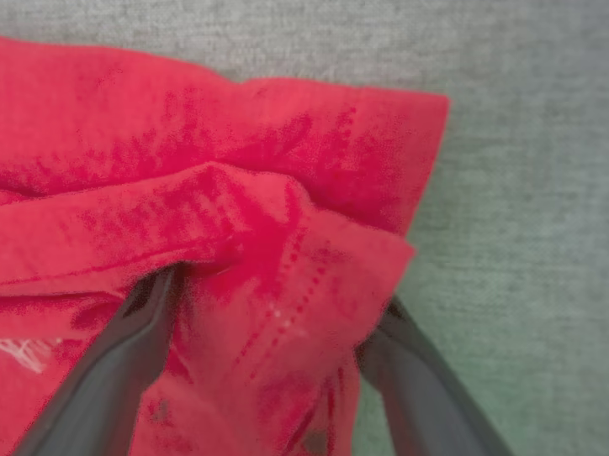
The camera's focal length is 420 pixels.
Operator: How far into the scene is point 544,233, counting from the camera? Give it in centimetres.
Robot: Around 9.3 cm.
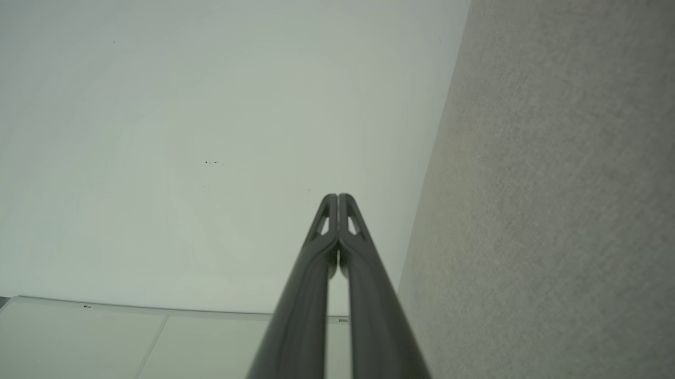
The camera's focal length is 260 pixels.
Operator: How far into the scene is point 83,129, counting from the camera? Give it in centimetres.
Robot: Around 60.3 cm.
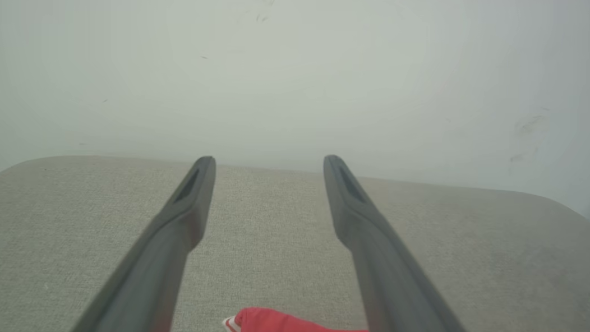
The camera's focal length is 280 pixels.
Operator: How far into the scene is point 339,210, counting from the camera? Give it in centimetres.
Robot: Around 8.5 cm.
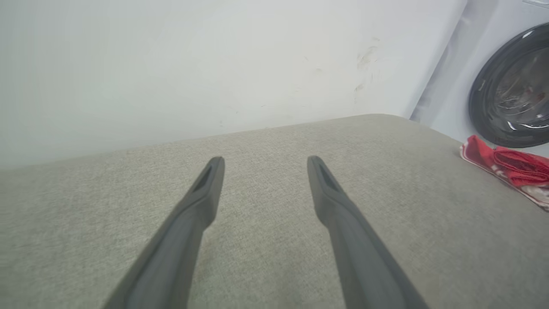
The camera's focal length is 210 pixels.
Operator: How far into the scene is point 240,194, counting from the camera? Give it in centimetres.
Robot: Around 20.7 cm.
